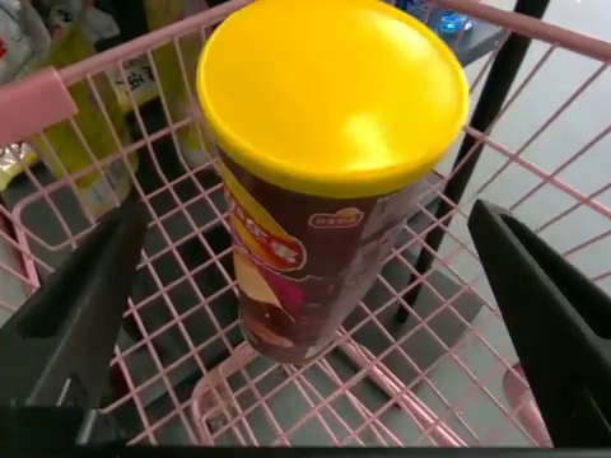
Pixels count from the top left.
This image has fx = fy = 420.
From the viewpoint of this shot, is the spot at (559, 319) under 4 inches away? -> Yes.
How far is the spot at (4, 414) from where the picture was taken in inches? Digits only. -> 2.2
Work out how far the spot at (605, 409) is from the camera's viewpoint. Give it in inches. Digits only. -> 2.9
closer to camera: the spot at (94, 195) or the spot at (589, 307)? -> spot at (589, 307)
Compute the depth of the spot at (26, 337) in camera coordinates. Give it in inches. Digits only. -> 2.8
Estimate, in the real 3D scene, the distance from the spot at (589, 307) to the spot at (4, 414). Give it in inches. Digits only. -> 4.1
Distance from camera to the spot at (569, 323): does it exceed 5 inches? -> No.
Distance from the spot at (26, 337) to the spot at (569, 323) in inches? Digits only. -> 4.0
